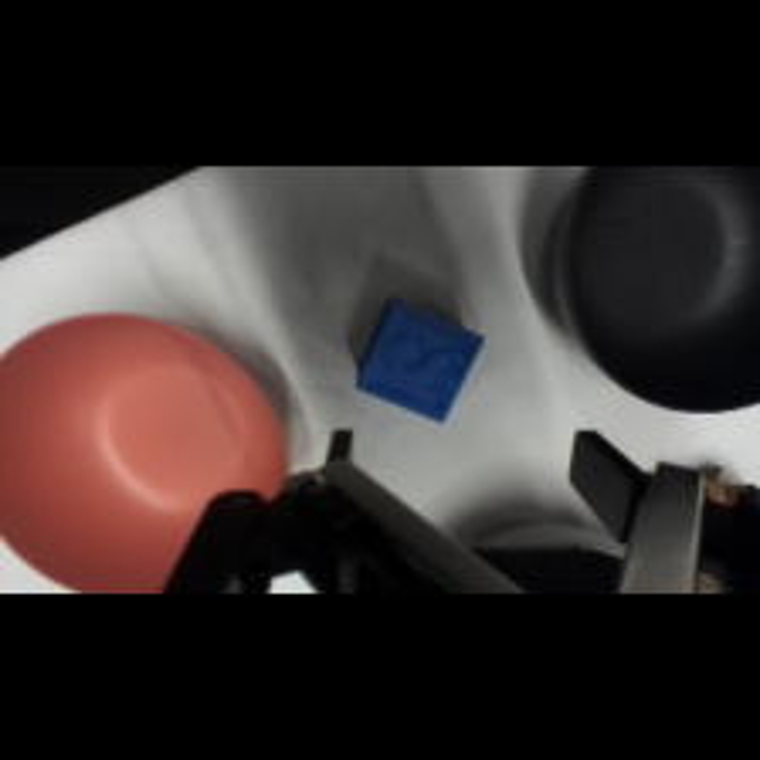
Right or left: which way would the pink bowl at <137, 442> need to move to be horizontally centred in the frame?
[a] left
[b] right
[b] right
With the black bowl at <663, 279> as the goal, is the required motion of the pink bowl at <137, 442> to the left or to the right in the image?
[a] left
[b] right
[b] right
Looking at this image, is the blue cube at <419, 361> narrow enough for a gripper whose fingers open to 0.029 m?
[a] No
[b] Yes
[a] No
For the pink bowl at <137, 442> to reach the black bowl at <663, 279>, which vertical direction in the image does it need to move?
[a] up
[b] down
[a] up
Find the pink bowl at <137, 442> in the image. Is the blue cube at <419, 361> to the right or left of it?
[a] right
[b] left
[a] right
